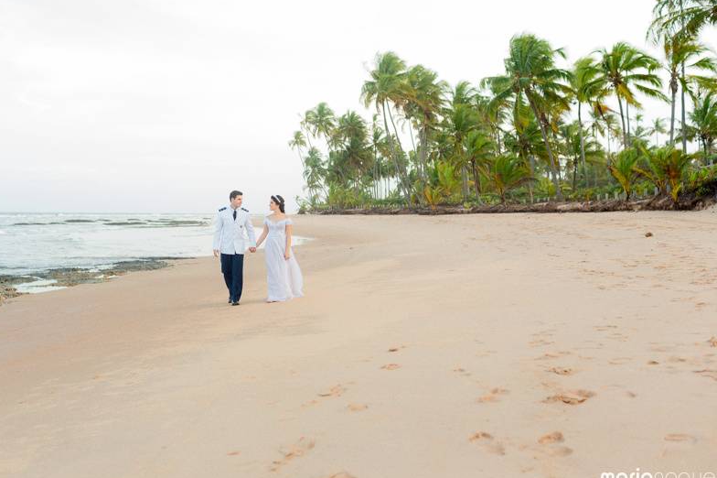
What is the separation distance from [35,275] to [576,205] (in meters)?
23.1

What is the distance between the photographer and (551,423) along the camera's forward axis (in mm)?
2129

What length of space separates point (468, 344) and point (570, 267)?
13.4ft

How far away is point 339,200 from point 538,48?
1651 inches

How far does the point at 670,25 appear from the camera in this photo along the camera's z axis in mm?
20618

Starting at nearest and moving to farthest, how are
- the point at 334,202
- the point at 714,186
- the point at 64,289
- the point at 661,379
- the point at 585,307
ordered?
the point at 661,379
the point at 585,307
the point at 64,289
the point at 714,186
the point at 334,202

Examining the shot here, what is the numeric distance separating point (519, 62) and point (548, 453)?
99.3 feet

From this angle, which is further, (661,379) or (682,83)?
(682,83)

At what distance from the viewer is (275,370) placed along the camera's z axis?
3322mm

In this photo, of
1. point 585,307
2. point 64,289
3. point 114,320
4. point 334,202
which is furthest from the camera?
point 334,202

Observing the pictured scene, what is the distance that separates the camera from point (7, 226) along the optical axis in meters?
44.2

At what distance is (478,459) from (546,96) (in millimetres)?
30841

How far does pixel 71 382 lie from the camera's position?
11.7ft

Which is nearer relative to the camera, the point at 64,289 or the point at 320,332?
the point at 320,332

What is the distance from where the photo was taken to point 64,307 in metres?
7.47

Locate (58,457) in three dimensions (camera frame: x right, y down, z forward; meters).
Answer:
(-1.51, 1.09, 2.29)

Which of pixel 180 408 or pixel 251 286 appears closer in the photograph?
pixel 180 408

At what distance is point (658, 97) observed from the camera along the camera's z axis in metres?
26.8

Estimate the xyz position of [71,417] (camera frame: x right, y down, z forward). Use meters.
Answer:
(-1.76, 1.09, 2.81)

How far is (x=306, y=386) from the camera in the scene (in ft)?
9.59

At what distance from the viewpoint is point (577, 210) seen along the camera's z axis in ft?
77.0

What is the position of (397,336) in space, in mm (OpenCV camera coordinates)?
(330, 827, 3912)

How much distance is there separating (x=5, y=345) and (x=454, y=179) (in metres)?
35.5
